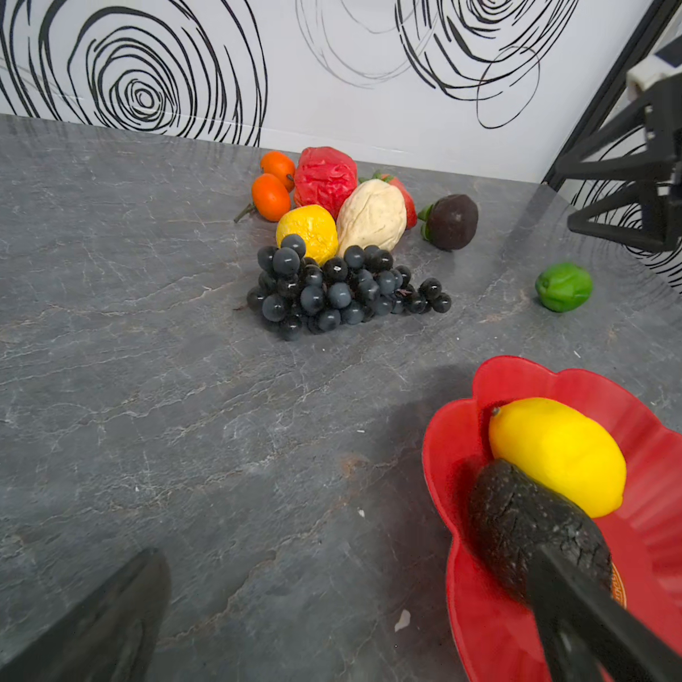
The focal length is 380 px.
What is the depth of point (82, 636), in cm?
6.6
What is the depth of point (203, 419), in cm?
23.9
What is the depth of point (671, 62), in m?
0.311
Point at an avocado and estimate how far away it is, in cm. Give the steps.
Pixel: (522, 517)
Opposite edges: (507, 591), (566, 499)
Size in pixels = sqrt((566 - 507)**2 + (591 - 499)**2) = 109 px
Real size ~ 5.4 cm
Depth = focal length * real size / size in pixels = 380 * 5.4 / 109 = 18.8 cm
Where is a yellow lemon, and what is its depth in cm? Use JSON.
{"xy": [544, 436], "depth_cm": 22.9}
